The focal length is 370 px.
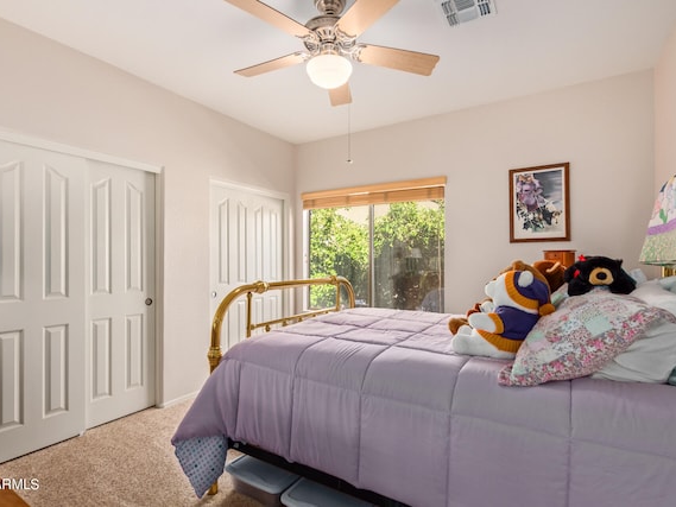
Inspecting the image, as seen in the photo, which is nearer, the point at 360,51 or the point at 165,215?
the point at 360,51

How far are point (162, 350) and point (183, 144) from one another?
68.7 inches

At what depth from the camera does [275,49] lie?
8.00 feet

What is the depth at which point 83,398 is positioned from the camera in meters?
2.54

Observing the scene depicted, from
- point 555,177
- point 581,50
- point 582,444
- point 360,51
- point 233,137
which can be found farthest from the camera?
point 233,137

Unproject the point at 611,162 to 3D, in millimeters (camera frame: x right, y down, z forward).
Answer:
(2078, -696, 2825)

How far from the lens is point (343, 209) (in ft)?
14.0

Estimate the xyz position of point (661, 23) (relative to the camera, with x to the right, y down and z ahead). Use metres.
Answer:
(1.88, -1.34, 2.16)

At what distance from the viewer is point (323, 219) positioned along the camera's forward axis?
4.41 meters

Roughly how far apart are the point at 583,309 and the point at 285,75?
98.8 inches

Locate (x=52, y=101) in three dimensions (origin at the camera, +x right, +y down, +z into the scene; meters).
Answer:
(-1.84, -0.98, 2.37)

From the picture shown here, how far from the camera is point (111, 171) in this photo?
9.01ft

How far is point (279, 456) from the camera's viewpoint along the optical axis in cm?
167

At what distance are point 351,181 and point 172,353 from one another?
7.97ft

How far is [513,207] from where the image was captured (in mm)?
3178

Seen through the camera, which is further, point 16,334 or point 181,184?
point 181,184

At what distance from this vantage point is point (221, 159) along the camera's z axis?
11.6 ft

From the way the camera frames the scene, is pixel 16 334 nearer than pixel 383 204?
Yes

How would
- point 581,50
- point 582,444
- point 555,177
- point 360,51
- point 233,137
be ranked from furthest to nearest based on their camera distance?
1. point 233,137
2. point 555,177
3. point 581,50
4. point 360,51
5. point 582,444

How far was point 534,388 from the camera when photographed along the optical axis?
1.17 meters

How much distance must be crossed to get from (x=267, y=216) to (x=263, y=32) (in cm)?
215

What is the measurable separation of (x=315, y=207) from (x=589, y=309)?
3364mm

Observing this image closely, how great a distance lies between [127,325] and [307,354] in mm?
1940
